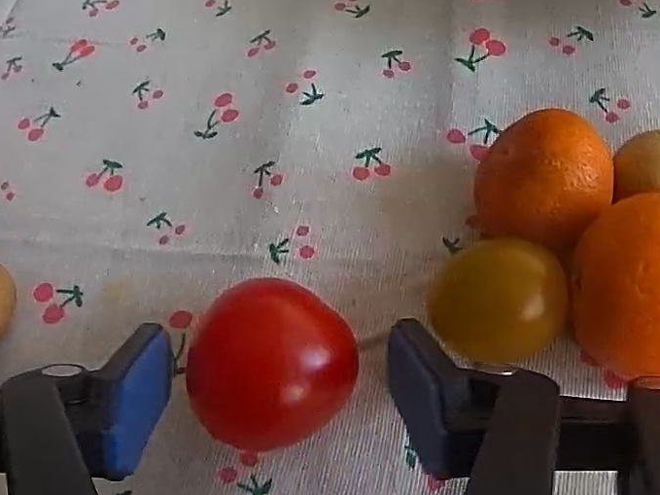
Question: A bar sliding in from the right side of the image would reach which one last, the yellow-green tomato at column 497, row 299 or the red tomato at column 271, row 362?
Answer: the red tomato

Question: False or true: from the camera, it is false that the red tomato at column 271, row 362 is right of the yellow-green tomato at column 497, row 299?
Answer: true

